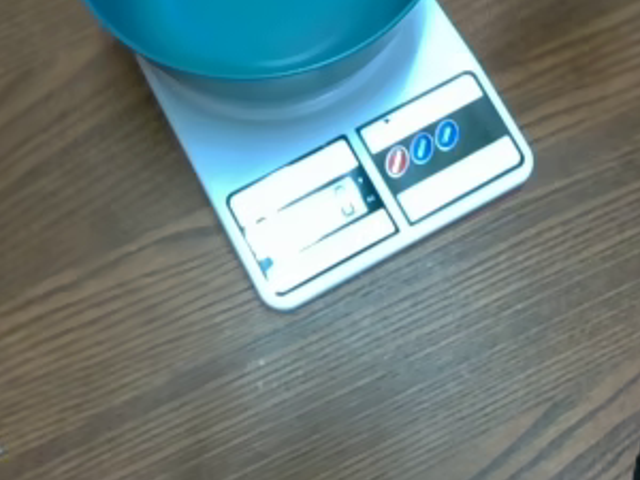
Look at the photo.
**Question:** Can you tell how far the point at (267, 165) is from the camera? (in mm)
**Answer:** Close to 342 millimeters.

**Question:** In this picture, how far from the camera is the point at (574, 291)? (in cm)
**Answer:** 34.7 centimeters.

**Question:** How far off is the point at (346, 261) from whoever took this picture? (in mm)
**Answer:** 338 millimeters from the camera.

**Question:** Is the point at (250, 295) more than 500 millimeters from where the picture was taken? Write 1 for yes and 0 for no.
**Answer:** 0

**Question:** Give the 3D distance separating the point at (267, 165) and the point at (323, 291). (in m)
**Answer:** About 0.067 meters apart.

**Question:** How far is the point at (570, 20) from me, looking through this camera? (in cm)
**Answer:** 38.0 centimeters.

